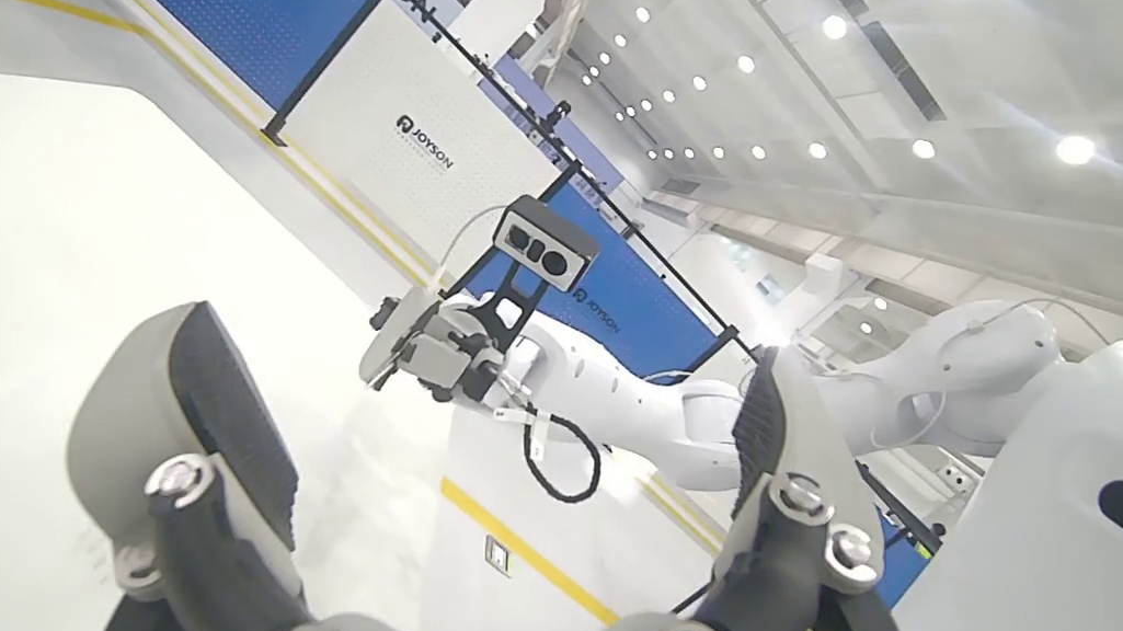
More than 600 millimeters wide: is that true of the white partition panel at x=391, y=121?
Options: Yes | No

Yes

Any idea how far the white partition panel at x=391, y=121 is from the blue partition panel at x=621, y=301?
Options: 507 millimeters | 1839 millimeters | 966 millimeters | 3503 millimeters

1839 millimeters

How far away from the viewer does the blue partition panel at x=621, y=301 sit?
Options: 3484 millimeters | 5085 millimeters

3484 millimeters

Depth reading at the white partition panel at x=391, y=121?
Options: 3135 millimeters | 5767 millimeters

3135 millimeters

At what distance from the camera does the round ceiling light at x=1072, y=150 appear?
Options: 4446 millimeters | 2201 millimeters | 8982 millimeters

4446 millimeters

